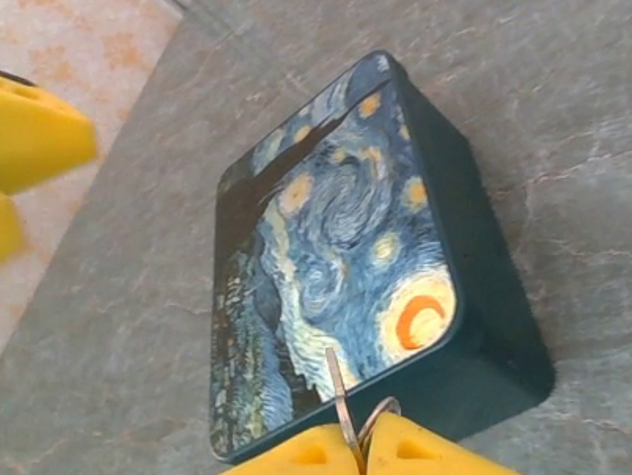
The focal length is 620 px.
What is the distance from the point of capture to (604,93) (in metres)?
0.288

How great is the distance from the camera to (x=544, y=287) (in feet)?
0.871

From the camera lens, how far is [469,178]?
295 millimetres

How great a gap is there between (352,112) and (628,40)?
0.144 metres

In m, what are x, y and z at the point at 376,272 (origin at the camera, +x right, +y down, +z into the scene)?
(0.023, 0.013, 0.235)

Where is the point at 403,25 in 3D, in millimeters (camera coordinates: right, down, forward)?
(64, -155, 442)

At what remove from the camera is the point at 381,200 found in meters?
0.251

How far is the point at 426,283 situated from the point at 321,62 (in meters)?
0.332

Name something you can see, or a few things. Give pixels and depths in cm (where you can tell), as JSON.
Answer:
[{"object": "key", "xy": [345, 409]}, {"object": "box", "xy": [329, 243], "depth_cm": 26.4}]

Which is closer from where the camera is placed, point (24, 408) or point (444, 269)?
point (444, 269)

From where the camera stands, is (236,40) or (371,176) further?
(236,40)

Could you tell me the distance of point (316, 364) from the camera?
236mm

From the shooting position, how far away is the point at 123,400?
0.477 m

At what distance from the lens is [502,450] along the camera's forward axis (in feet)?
0.808

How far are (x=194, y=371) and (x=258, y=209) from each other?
0.162 metres

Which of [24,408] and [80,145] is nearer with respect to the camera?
[80,145]

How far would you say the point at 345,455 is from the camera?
81 millimetres

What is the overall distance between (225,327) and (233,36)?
0.460 m
